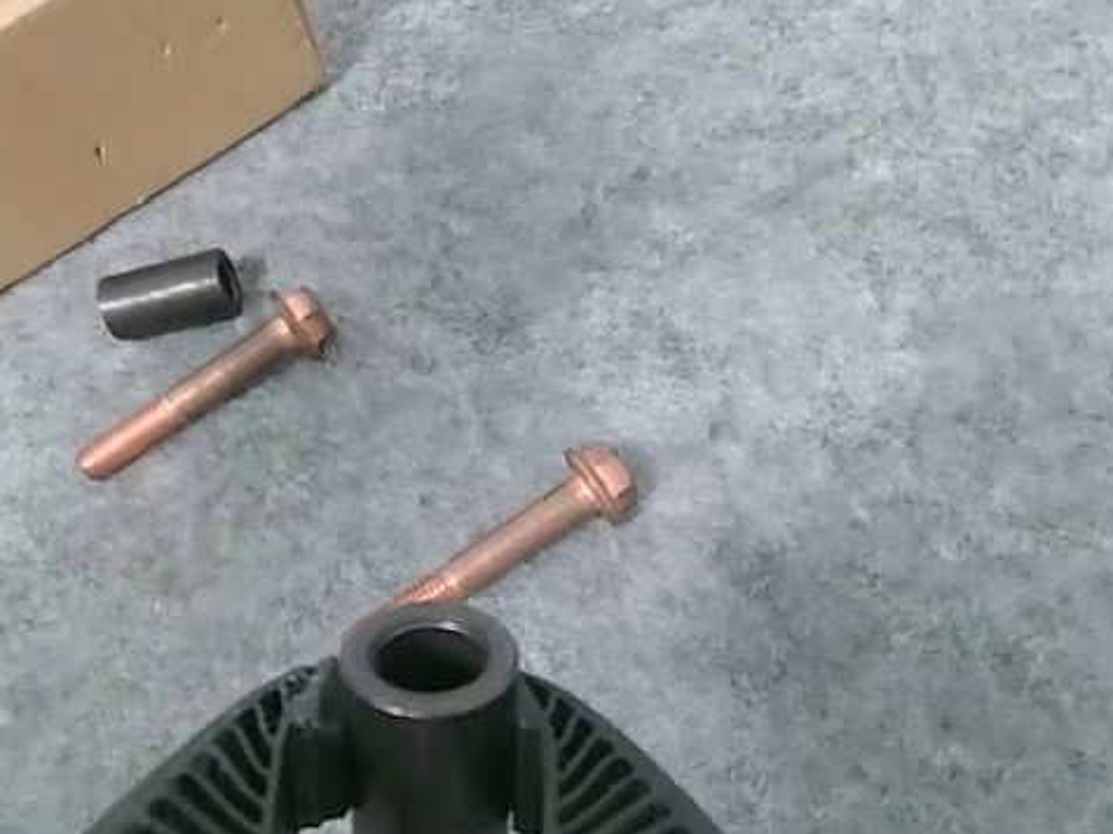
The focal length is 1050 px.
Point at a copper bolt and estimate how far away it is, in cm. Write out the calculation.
Pixel: (298, 329)
Edge pixels: (103, 434), (324, 310)
Apparent size = √((324 − 103)² + (434 − 310)²) = 253 px
Physical size ≈ 6.6 cm
Depth = focal length × physical size ÷ apparent size = 1050 × 6.6 ÷ 253 = 27.4 cm
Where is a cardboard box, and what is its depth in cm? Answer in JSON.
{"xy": [33, 94], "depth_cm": 26.8}
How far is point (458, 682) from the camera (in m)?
0.123
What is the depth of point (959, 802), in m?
0.212
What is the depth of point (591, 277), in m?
0.274
